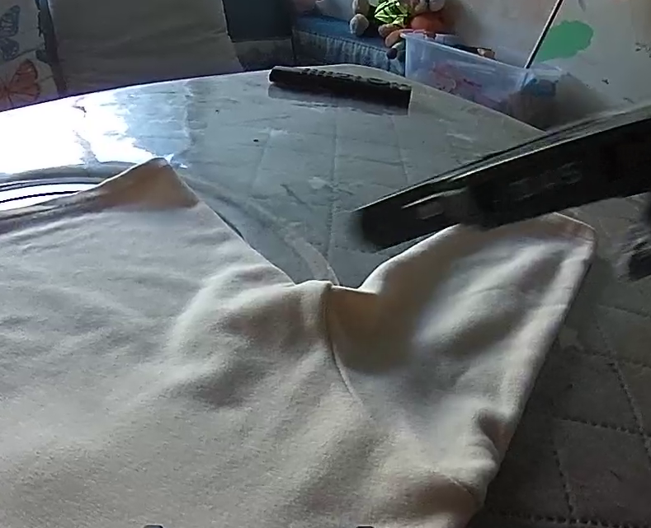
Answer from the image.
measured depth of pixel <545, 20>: 1.69 m
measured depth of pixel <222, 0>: 2.05 m
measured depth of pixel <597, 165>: 0.17 m
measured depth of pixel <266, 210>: 0.39 m
